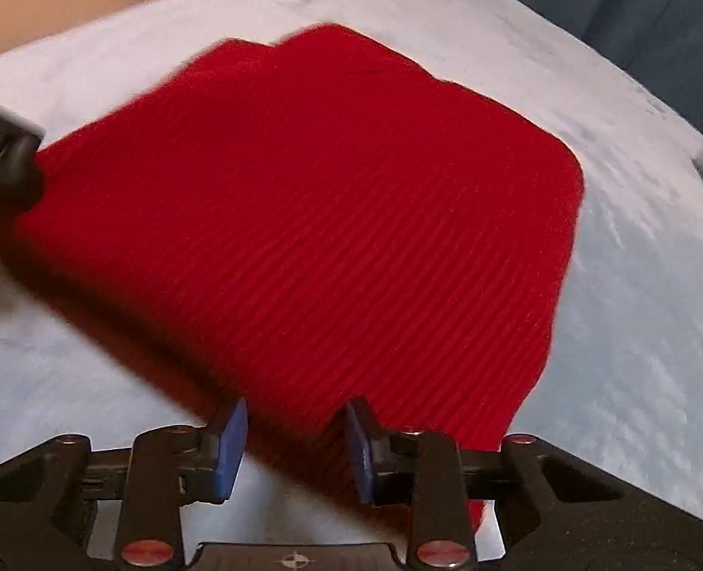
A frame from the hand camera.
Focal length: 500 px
Which is the far one, point [125, 130] or point [108, 365]?
point [125, 130]
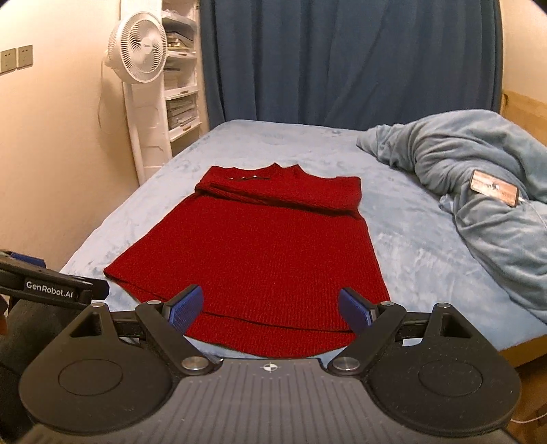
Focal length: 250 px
Which is the far one, point [138, 387] or point [415, 44]?
point [415, 44]
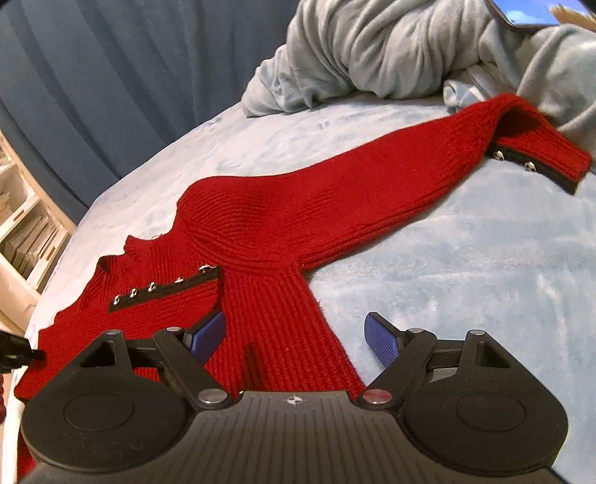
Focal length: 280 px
Which is the far one, point [241, 470] or point [362, 186]?
point [362, 186]
